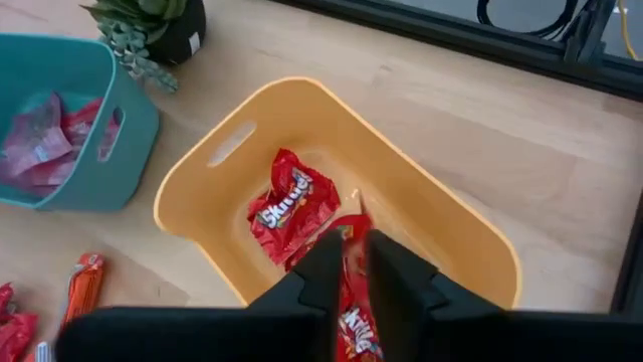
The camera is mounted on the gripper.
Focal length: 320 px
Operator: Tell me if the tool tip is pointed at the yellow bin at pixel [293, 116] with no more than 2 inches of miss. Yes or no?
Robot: yes
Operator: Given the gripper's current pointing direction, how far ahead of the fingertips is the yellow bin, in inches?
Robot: around 6.2 inches
